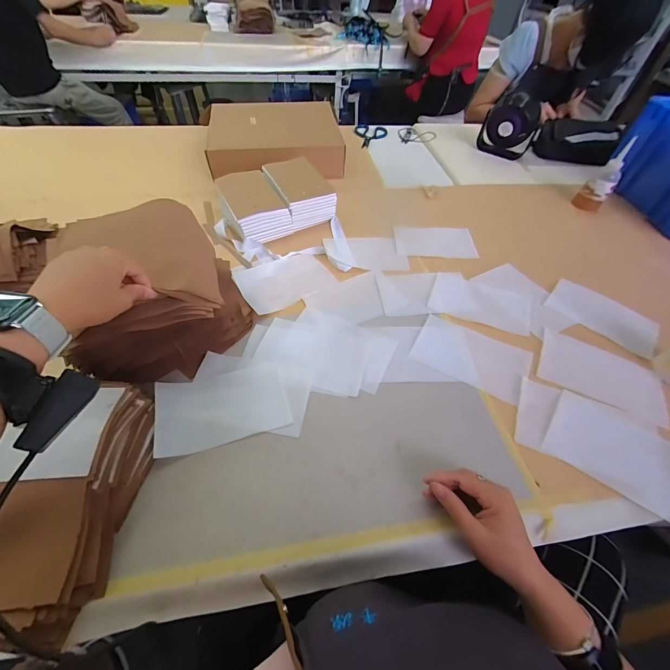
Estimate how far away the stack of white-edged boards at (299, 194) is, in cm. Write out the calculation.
Endpoints: (287, 160), (321, 223)
Actual size ≈ 16.9 cm
Size in the image = √((321 − 287)² + (223 − 160)²) = 72 px
Focal length ≈ 310 px
Distance = focal length × actual size / size in the image = 310 × 16.9 / 72 = 72.8 cm
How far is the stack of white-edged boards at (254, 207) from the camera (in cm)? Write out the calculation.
Endpoints: (242, 172), (265, 243)
Actual size ≈ 16.7 cm
Size in the image = √((265 − 242)² + (243 − 172)²) = 75 px
Distance = focal length × actual size / size in the image = 310 × 16.7 / 75 = 69.0 cm
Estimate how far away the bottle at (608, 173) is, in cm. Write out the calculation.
Endpoints: (637, 137), (578, 208)
Actual size ≈ 23.1 cm
Size in the image = √((637 − 578)² + (208 − 137)²) = 92 px
Distance = focal length × actual size / size in the image = 310 × 23.1 / 92 = 77.8 cm
